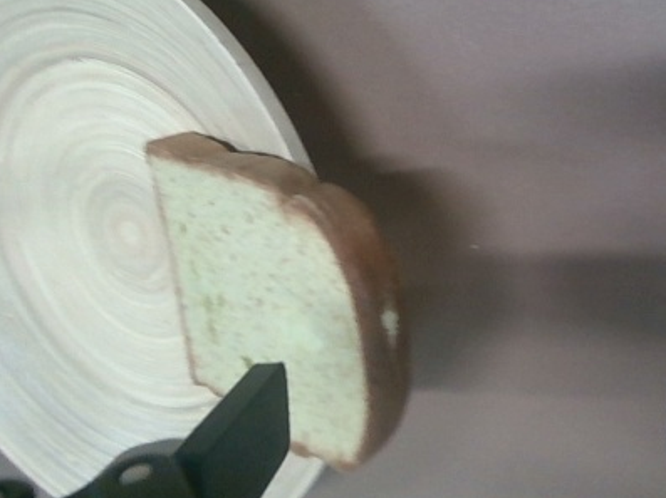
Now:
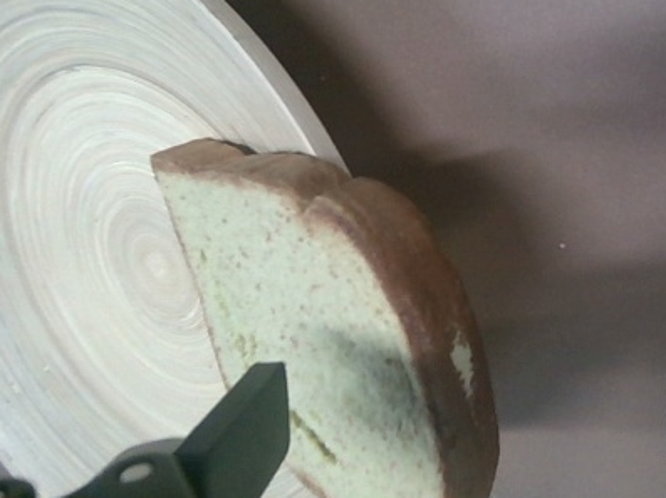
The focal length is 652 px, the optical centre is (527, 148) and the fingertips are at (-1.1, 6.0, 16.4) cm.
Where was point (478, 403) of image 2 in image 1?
[399, 353]
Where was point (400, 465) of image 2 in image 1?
[334, 396]
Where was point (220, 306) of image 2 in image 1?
[192, 270]
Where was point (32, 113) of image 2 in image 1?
[31, 90]
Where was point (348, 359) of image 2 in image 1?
[303, 316]
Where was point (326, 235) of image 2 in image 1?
[300, 223]
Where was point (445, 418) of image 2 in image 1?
[374, 361]
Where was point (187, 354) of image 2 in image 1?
[146, 311]
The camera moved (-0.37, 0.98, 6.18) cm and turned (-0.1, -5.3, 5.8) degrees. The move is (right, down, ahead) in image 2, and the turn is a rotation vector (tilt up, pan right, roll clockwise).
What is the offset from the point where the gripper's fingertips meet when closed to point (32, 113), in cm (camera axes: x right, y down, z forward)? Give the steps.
Same point in image 1: (31, 90)
Lens distortion: small
Without the rotation = (31, 90) rotated by (0.1, 5.3, -5.8) degrees = (117, 137)
Disparity in x = 117 - 32 = 85 px
Pixels from centre = 117 - 527 = -410 px
Depth = (focal length * move right - pixels from centre * move ahead) / disparity = (652 * (-0.37) - (-410) * 6.18) / 85 = (-241.24 - (-2533.8)) / 85 = 2292.56 / 85 = 27.0 cm
Right of the camera: about -20.8 cm
Down from the camera: about -1.5 cm
From the fingertips = (right, down, depth) - fingertips = (-20.8, -1.5, 27.0) - (-1.1, 6.0, 16.4) = (-19.7, -7.5, 10.6) cm
Between the fingers? no
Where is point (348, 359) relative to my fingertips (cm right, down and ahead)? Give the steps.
Same point in image 1: (303, 316)
Lens distortion: small
Without the rotation = (303, 316) rotated by (0.1, 5.3, -5.8) degrees = (386, 329)
Disparity in x = 386 - 348 = 38 px
Pixels from centre = 386 - 527 = -141 px
Depth = (focal length * move right - pixels from centre * move ahead) / disparity = (652 * (-0.37) - (-141) * 6.18) / 38 = (-241.24 - (-871.38)) / 38 = 630.14 / 38 = 16.6 cm
Right of the camera = (x - centre x) * depth / focal length = (348 - 527) * 16.6 / 652 = -4.6 cm
Down from the camera = (y - centre y) * depth / focal length = (359 - 148) * 16.6 / 652 = 5.4 cm
From the fingertips = (right, down, depth) - fingertips = (-4.6, 5.4, 16.6) - (-1.1, 6.0, 16.4) = (-3.5, -0.6, 0.2) cm
Between the fingers? maybe
